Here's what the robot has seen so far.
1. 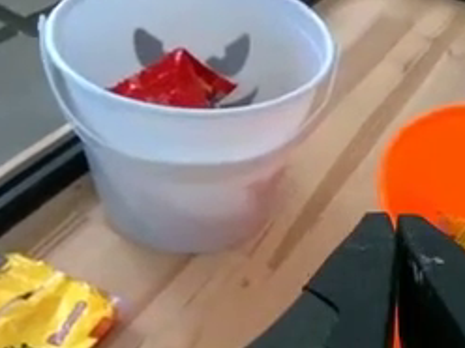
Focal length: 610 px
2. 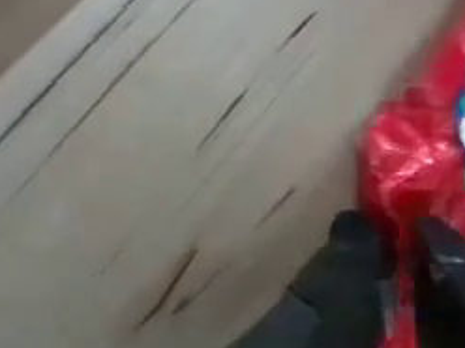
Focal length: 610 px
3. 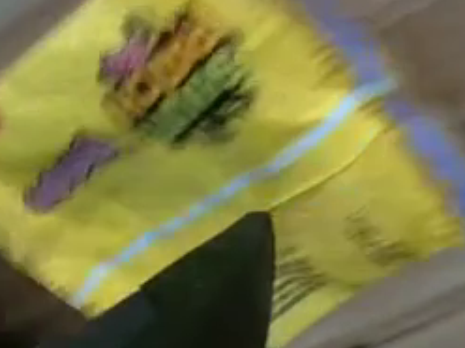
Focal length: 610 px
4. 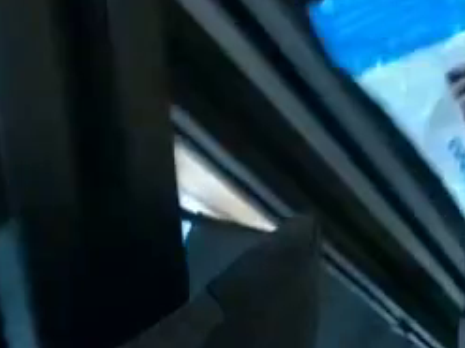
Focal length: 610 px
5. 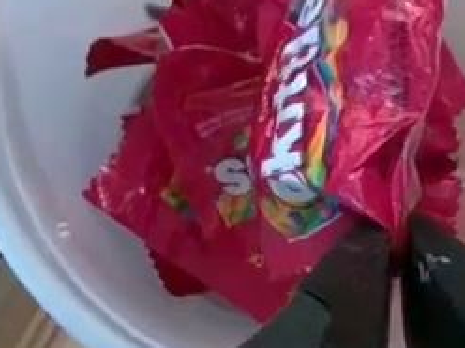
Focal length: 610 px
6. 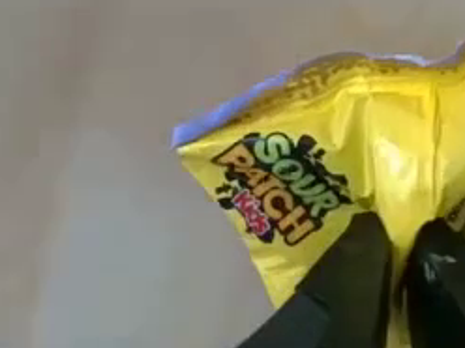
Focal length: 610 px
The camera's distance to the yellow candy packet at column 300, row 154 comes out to 101 millimeters.
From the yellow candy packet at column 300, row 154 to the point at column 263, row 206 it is 13 millimeters.
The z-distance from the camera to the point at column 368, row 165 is 97 millimeters.
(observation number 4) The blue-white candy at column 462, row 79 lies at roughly 97 millimeters from the camera.
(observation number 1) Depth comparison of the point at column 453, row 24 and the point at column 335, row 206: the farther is the point at column 453, row 24.
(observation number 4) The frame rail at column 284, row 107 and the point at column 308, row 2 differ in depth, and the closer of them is the point at column 308, row 2.
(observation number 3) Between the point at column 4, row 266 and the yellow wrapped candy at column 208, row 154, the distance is 54 millimeters.
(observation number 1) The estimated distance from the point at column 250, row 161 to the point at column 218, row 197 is 31 millimeters.
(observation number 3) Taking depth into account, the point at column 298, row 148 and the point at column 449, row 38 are 32 millimeters apart.
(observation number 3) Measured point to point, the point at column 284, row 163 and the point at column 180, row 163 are 17 millimeters apart.
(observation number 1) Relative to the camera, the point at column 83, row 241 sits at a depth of 369 millimeters.
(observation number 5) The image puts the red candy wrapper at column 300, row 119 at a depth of 116 millimeters.
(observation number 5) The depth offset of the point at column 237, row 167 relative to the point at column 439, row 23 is 60 millimeters.
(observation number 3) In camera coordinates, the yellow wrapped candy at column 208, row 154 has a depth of 105 millimeters.
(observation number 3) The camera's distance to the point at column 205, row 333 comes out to 68 millimeters.
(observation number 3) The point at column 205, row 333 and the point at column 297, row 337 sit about 83 millimeters from each other.
